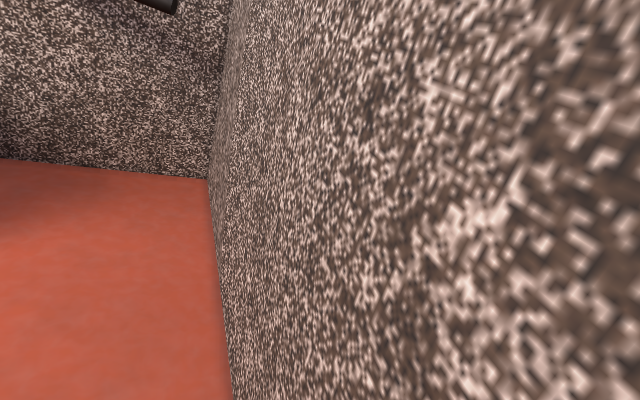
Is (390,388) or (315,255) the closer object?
(390,388)

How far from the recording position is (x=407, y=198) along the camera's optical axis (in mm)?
287

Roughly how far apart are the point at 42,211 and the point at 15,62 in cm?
55.1

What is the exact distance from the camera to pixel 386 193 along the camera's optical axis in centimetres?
31.5

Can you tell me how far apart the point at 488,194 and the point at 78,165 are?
1695 millimetres

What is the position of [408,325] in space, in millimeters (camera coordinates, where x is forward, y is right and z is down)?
(273, 67, 95)

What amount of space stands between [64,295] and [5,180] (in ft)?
2.185

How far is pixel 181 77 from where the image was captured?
1.455 metres

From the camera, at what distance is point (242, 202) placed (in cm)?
88.9

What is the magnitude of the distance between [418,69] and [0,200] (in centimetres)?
143.5

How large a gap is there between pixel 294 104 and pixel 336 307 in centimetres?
33.3

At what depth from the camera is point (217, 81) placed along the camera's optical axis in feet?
4.936

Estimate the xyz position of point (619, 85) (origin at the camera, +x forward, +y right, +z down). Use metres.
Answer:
(0.157, 0.130, -0.050)

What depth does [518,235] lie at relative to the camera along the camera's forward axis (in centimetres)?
19.5

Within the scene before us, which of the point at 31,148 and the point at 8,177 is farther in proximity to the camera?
the point at 31,148

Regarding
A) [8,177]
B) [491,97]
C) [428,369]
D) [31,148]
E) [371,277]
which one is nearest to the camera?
[491,97]

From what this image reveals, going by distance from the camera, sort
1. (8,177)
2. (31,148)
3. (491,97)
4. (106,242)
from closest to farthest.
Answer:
(491,97) < (106,242) < (8,177) < (31,148)

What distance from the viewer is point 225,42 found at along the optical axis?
4.733ft

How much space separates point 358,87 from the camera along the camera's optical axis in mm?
380

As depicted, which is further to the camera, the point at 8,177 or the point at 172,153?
the point at 172,153

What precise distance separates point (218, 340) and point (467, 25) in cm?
90.4

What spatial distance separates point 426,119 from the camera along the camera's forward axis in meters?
0.274

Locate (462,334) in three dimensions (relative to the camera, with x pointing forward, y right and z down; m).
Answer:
(0.225, 0.089, 0.084)
